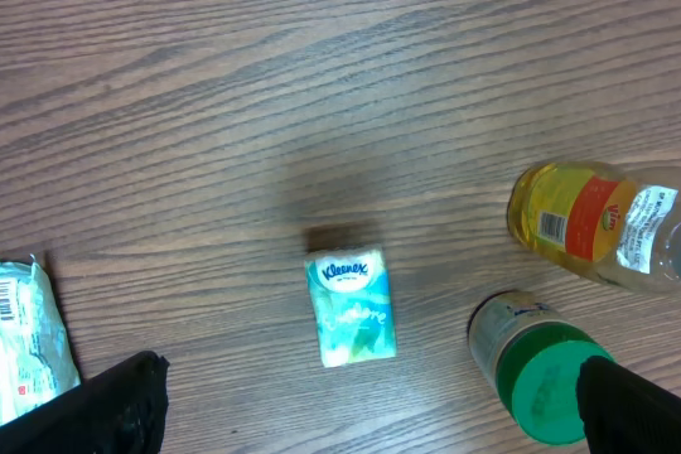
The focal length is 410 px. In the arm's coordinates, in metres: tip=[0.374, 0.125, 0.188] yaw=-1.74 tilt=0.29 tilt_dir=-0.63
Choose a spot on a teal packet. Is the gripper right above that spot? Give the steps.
Teal packet: pixel (348, 276)
Spot straight below the gripper: (347, 228)
Offset right in the image ≈ -0.001 m
Offset up in the image ≈ -0.026 m
Image right, in the arm's axes = (cos(yaw), sin(yaw)) = (cos(-1.74), sin(-1.74)) = (-0.168, -0.986)
Image up, in the arm's axes = (-sin(yaw), cos(yaw)) = (0.986, -0.168)
Move = offset right × image right + offset up × image up = -0.001 × (-0.168, -0.986) + (-0.026) × (0.986, -0.168) = (-0.025, 0.005) m
New position = tip + move = (0.374, 0.125) + (-0.025, 0.005) = (0.349, 0.130) m
Distance to move = √((-0.025)² + 0.005²) = 0.025 m
Lined up (within 0.02 m)? 0.025 ≥ 0.02, so no
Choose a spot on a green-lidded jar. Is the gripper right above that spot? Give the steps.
Green-lidded jar: pixel (530, 348)
Spot straight below the gripper: (347, 228)
Offset right in the image ≈ 0.098 m
Offset up in the image ≈ -0.056 m
Image right, in the arm's axes = (cos(yaw), sin(yaw)) = (cos(-1.74), sin(-1.74)) = (-0.168, -0.986)
Image up, in the arm's axes = (-sin(yaw), cos(yaw)) = (0.986, -0.168)
Move = offset right × image right + offset up × image up = 0.098 × (-0.168, -0.986) + (-0.056) × (0.986, -0.168) = (-0.072, -0.087) m
New position = tip + move = (0.374, 0.125) + (-0.072, -0.087) = (0.302, 0.038) m
Distance to move = √((-0.072)² + (-0.087)²) = 0.113 m
Lined up (within 0.02 m)? 0.113 ≥ 0.02, so no
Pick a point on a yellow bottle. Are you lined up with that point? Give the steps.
Yellow bottle: pixel (642, 228)
Spot straight below the gripper: (347, 228)
Offset right in the image ≈ 0.117 m
Offset up in the image ≈ 0.021 m
Image right, in the arm's axes = (cos(yaw), sin(yaw)) = (cos(-1.74), sin(-1.74)) = (-0.168, -0.986)
Image up, in the arm's axes = (-sin(yaw), cos(yaw)) = (0.986, -0.168)
Move = offset right × image right + offset up × image up = 0.117 × (-0.168, -0.986) + 0.021 × (0.986, -0.168) = (0.001, -0.119) m
New position = tip + move = (0.374, 0.125) + (0.001, -0.119) = (0.375, 0.006) m
Distance to move = √(0.001² + (-0.119)²) = 0.119 m
Lined up (within 0.02 m)? 0.119 ≥ 0.02, so no
